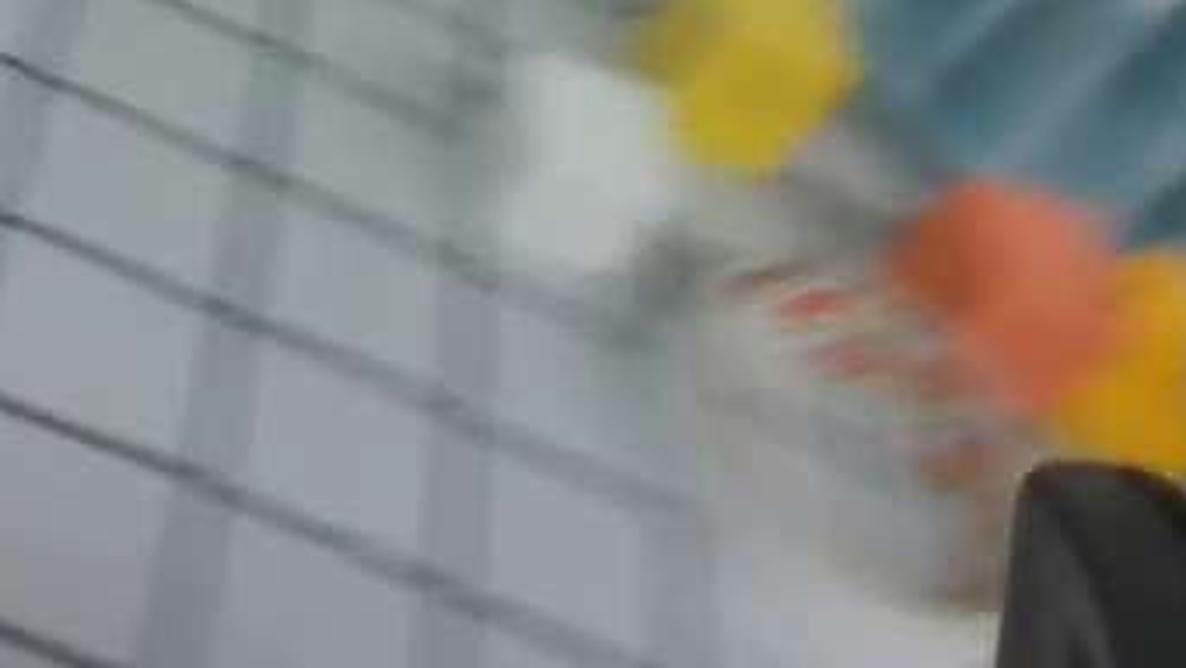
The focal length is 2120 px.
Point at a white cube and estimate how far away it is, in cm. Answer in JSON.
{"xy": [582, 166], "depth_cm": 41.9}
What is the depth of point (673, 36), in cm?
50.8
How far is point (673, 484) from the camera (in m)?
0.41
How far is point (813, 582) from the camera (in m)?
0.39
